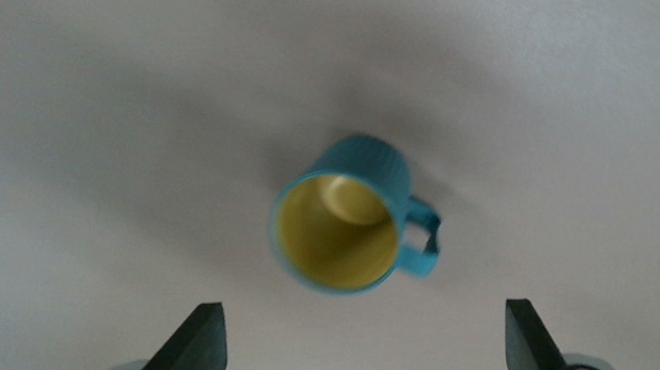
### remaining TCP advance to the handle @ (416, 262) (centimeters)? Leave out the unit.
13.9

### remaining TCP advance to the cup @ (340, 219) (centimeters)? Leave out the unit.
21.6

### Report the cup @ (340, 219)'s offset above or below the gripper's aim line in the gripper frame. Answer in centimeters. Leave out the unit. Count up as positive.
-3.2

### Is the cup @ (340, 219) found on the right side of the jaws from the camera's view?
no

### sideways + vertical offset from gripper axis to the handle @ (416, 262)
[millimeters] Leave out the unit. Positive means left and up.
-25, -38

